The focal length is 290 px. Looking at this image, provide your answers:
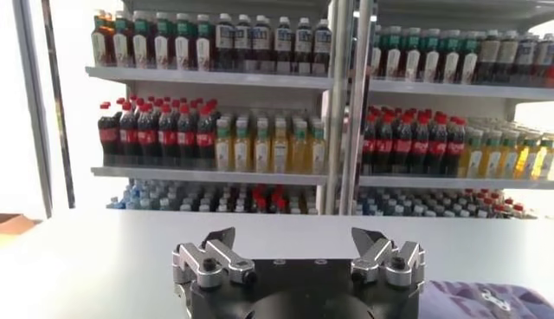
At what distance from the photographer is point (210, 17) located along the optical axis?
102.5cm

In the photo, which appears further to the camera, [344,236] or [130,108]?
[130,108]

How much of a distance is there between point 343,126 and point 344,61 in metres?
0.244

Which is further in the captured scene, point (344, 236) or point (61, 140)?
point (61, 140)

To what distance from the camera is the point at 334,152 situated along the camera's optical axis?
3.413ft

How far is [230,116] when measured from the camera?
113.0 cm

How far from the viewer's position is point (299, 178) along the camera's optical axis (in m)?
1.078

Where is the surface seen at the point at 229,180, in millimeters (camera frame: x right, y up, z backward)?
(-177, -62, -1075)

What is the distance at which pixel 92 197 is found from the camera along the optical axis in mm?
1660

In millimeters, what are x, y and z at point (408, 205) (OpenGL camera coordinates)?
(541, -172, -1174)

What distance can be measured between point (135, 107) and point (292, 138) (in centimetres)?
62.5

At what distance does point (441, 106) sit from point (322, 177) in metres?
0.811

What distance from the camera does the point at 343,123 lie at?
97.3cm

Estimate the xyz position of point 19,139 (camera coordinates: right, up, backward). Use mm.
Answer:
(-1549, 144, -1701)

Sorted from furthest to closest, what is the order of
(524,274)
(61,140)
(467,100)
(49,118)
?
(49,118)
(467,100)
(61,140)
(524,274)

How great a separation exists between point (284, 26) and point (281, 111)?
15.26 inches

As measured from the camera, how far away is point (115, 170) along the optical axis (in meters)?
1.066

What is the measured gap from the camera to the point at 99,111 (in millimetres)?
1062

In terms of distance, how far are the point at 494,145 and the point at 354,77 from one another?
2.169 ft

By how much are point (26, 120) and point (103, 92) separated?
58.6cm

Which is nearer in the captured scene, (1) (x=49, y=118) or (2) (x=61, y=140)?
(2) (x=61, y=140)

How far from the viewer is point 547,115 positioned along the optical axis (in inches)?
50.40

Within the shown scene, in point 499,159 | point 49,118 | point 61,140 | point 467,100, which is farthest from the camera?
point 49,118
